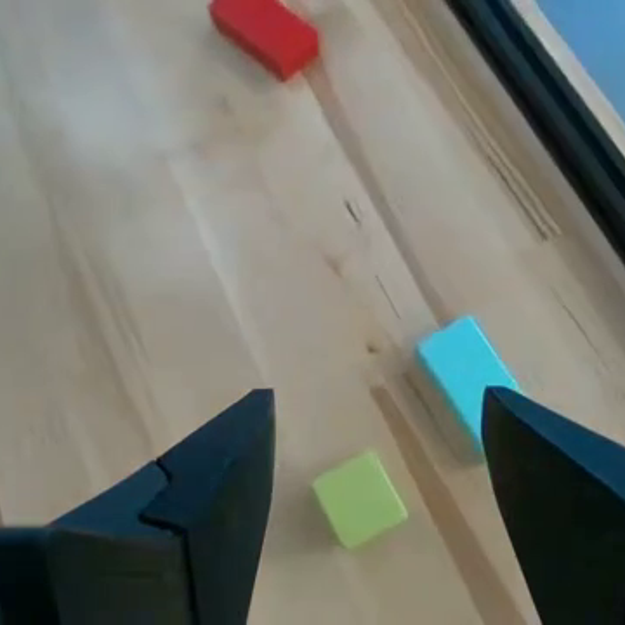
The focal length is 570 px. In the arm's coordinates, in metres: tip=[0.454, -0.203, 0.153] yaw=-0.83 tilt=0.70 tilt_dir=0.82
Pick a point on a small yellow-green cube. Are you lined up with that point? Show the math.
Small yellow-green cube: at (358, 497)
Spot straight below the gripper: (379, 463)
Offset right in the image ≈ -0.008 m
Offset up in the image ≈ -0.013 m
Image right, in the arm's axes = (cos(yaw), sin(yaw)) = (cos(-0.83), sin(-0.83)) = (0.675, -0.738)
Image up, in the arm's axes = (-sin(yaw), cos(yaw)) = (0.738, 0.675)
Move = offset right × image right + offset up × image up = -0.008 × (0.675, -0.738) + (-0.013) × (0.738, 0.675) = (-0.015, -0.003) m
Goal = tip + move = (0.454, -0.203) + (-0.015, -0.003) = (0.439, -0.206) m
Distance to move = √((-0.015)² + (-0.003)²) = 0.015 m
Lined up (within 0.02 m)? 0.015 < 0.02, so yes
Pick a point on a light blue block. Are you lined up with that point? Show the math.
Light blue block: at (467, 377)
Spot straight below the gripper: (379, 463)
Offset right in the image ≈ 0.041 m
Offset up in the image ≈ 0.039 m
Image right, in the arm's axes = (cos(yaw), sin(yaw)) = (cos(-0.83), sin(-0.83)) = (0.675, -0.738)
Image up, in the arm's axes = (-sin(yaw), cos(yaw)) = (0.738, 0.675)
Move = offset right × image right + offset up × image up = 0.041 × (0.675, -0.738) + 0.039 × (0.738, 0.675) = (0.056, -0.004) m
Goal = tip + move = (0.454, -0.203) + (0.056, -0.004) = (0.510, -0.207) m
Distance to move = √(0.056² + (-0.004)²) = 0.056 m
Lined up (within 0.02 m)? 0.056 ≥ 0.02, so no
